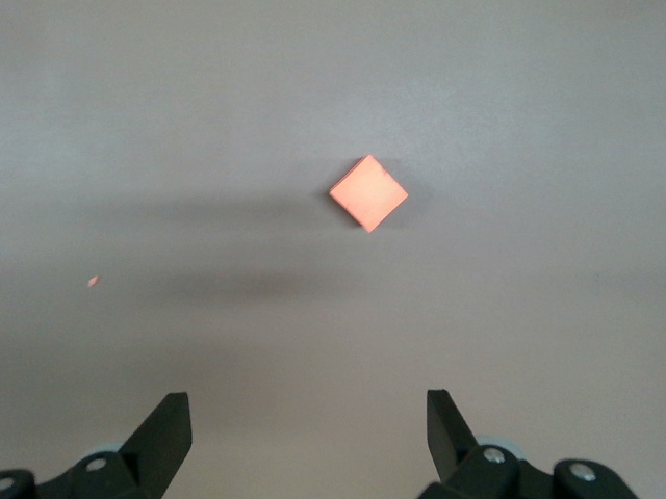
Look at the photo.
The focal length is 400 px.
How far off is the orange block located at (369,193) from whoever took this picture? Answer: 45.0 cm
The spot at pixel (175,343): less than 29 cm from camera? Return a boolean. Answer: False
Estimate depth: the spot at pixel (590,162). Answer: 49.4 cm
